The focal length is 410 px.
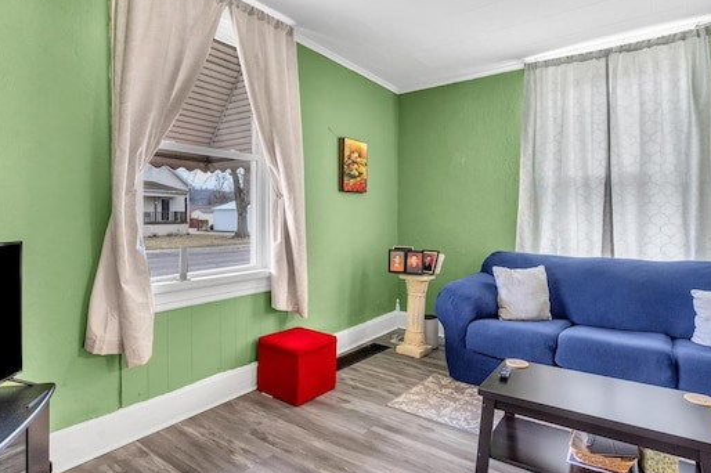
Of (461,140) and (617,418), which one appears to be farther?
(461,140)

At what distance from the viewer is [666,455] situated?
1783mm

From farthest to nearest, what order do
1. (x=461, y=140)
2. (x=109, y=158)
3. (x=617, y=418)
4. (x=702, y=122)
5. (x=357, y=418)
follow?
(x=461, y=140), (x=702, y=122), (x=357, y=418), (x=109, y=158), (x=617, y=418)

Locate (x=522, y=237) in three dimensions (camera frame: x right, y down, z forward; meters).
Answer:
(1.53, 0.00, 3.75)

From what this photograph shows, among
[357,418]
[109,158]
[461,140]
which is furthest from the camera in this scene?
[461,140]

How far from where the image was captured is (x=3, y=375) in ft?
4.96

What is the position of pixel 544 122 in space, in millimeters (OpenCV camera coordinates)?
(1682, -1022, 3632)

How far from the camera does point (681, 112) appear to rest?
121 inches

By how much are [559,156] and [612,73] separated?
0.74 m

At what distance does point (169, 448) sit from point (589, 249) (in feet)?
11.1

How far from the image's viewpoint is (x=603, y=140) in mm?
3377

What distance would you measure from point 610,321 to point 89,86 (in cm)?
366

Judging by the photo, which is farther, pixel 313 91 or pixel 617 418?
pixel 313 91

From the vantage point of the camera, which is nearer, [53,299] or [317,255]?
[53,299]

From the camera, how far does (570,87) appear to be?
3486mm

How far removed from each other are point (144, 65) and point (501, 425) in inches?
107

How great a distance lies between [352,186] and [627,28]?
2.50m

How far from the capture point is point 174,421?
2.42m

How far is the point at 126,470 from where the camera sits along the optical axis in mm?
1962

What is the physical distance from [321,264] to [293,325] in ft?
1.96

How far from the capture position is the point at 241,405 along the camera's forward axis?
2.66m

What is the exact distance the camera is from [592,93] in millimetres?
3402

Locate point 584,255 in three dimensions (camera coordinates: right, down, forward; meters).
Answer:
(1.94, 0.16, 3.48)
